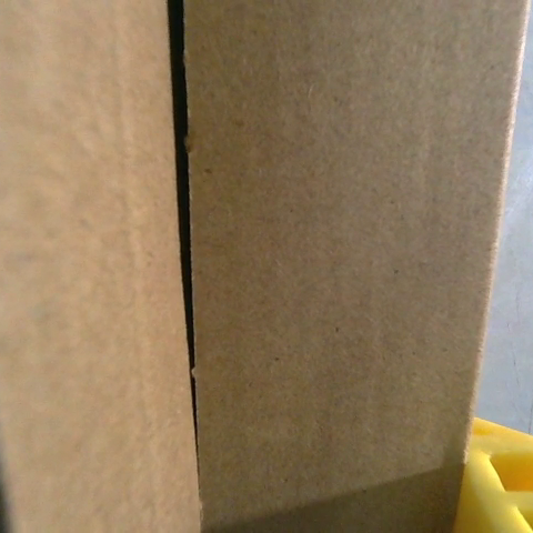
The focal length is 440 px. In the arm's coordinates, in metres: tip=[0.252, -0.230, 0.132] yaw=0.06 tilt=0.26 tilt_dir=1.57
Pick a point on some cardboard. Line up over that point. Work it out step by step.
Cardboard: pixel (351, 122)
Going straight down, the gripper lands at: (325, 433)
Gap right in the picture ≈ 0.003 m
Gap up in the picture ≈ 0.059 m
Picture right, in the arm's axes = (cos(yaw), sin(yaw)) = (cos(0.06), sin(0.06)) = (0.998, 0.060)
Picture up, in the arm's axes = (-sin(yaw), cos(yaw)) = (-0.060, 0.998)
Move = gap right × picture right + gap up × picture up = 0.003 × (0.998, 0.060) + 0.059 × (-0.060, 0.998) = (-0.001, 0.059) m
New position = tip + move = (0.252, -0.230) + (-0.001, 0.059) = (0.251, -0.171) m
Length of the move = √((-0.001)² + 0.059²) = 0.059 m
Lined up before the move (within 0.02 m)? 0.059 ≥ 0.02, so no
